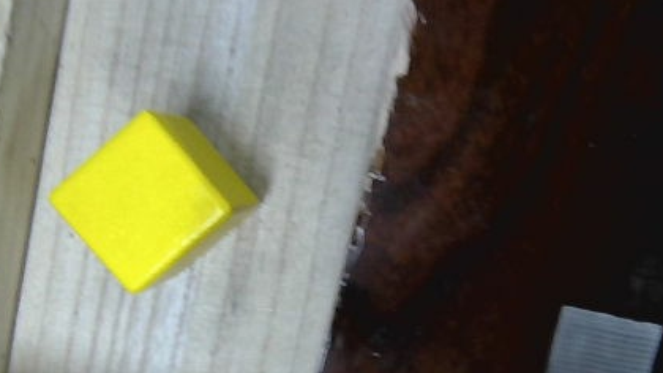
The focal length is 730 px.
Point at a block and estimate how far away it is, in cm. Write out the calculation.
Location: (157, 192)
Endpoints: (105, 144), (196, 248)
Size in pixels = √((196 - 105)² + (248 - 144)²) = 138 px
Actual size ≈ 4.8 cm
Depth = focal length × actual size / size in pixels = 730 × 4.8 / 138 = 25.4 cm
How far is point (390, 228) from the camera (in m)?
0.188
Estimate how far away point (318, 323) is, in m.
0.316
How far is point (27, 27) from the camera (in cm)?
28.4
